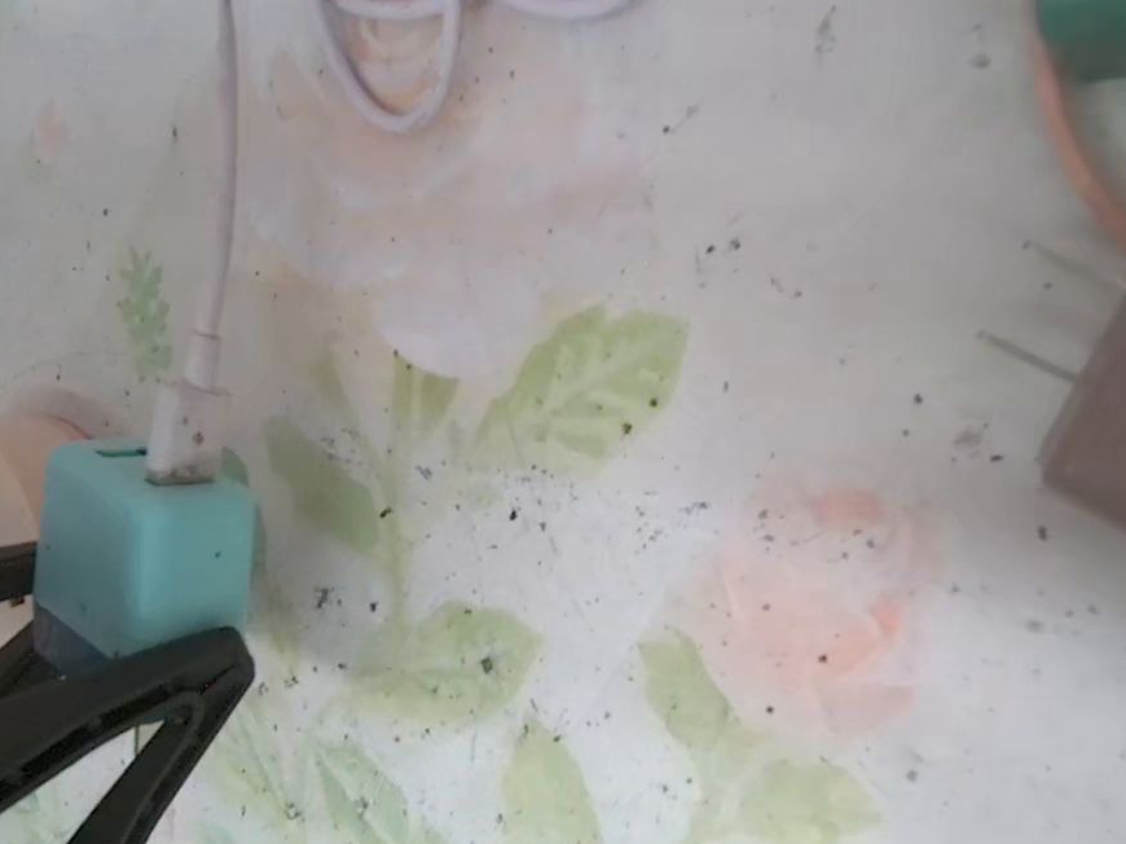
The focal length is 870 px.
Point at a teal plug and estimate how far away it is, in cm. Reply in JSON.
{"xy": [149, 550], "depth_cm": 16.2}
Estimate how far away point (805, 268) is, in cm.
15.9
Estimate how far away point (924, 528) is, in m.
0.153
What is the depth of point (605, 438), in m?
0.181
